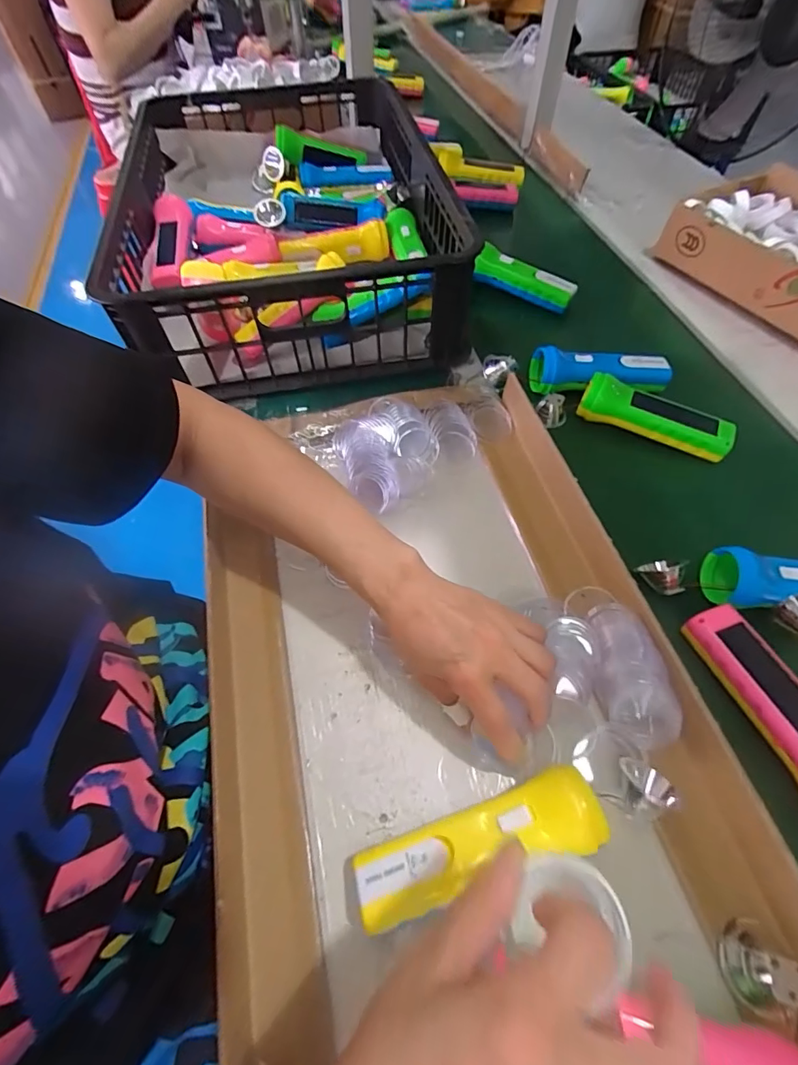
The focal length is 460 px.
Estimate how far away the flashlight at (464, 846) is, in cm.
29.5
